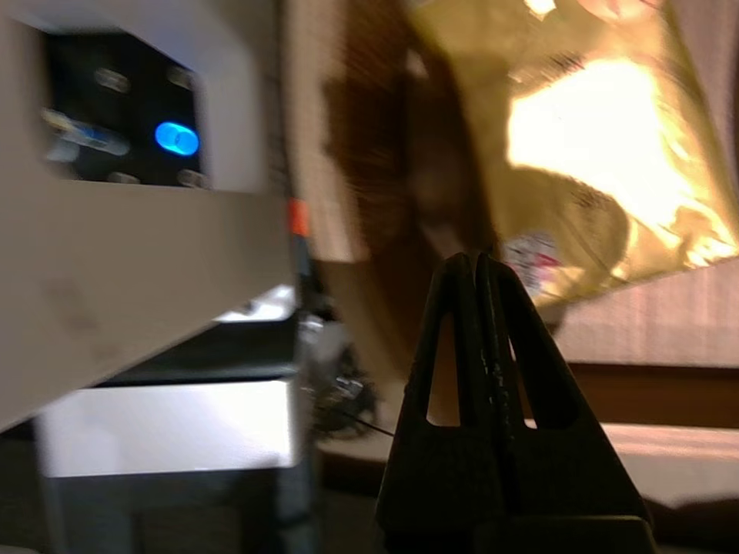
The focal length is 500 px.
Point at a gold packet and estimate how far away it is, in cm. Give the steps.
Location: (606, 181)
Edge pixels: (479, 166), (699, 86)
Size in pixels = √((699 - 479)² + (166 - 86)²) = 234 px
Actual size ≈ 8.4 cm
Depth = focal length × actual size / size in pixels = 500 × 8.4 / 234 = 17.9 cm
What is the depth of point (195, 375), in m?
0.26
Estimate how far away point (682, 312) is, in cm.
24.9
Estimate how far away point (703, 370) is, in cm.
25.1
